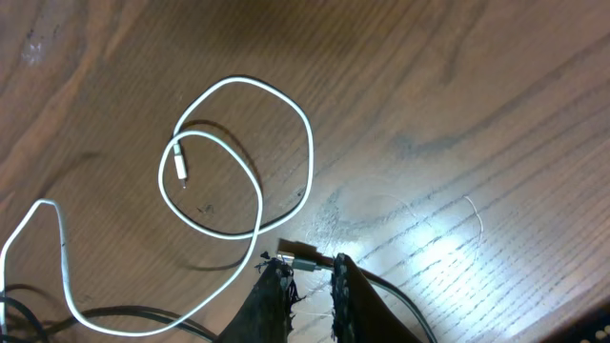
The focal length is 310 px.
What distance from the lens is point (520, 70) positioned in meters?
0.190

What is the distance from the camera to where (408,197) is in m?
0.217

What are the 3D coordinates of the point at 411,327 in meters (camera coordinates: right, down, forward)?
(0.086, 0.124, 0.241)

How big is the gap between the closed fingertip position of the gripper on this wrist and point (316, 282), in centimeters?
15.6

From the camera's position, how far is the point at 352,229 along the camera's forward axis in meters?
0.227

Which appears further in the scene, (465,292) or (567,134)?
(465,292)

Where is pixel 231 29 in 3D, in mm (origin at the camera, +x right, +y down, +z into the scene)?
(-46, -92, 201)

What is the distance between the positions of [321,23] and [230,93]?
0.249 feet

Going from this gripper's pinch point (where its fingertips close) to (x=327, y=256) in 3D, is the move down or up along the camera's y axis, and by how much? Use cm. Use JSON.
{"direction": "down", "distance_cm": 3.1}

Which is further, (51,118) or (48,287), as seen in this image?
(48,287)

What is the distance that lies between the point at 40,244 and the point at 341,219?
9.99 inches

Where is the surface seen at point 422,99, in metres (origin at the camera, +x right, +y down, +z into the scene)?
(0.078, -0.046, 0.200)

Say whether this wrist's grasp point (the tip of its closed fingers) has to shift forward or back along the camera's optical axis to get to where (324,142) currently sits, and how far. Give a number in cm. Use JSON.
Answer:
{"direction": "forward", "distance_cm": 11.9}

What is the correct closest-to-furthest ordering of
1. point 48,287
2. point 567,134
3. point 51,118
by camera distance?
point 567,134 < point 51,118 < point 48,287

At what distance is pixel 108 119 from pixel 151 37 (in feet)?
0.224

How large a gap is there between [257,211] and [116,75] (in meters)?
0.139

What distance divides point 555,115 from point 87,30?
316mm

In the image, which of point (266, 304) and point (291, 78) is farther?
point (291, 78)

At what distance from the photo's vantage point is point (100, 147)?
0.231 metres

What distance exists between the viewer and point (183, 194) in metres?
0.234

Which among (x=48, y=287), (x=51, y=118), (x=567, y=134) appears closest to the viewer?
(x=567, y=134)

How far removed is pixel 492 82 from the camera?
0.194 metres

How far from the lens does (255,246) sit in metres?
0.239

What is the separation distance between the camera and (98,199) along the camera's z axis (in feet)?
0.796

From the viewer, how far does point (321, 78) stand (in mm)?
203

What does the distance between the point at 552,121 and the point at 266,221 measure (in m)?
0.203

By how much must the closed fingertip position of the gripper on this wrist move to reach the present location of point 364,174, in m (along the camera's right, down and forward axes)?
(0.044, -0.032, 0.122)
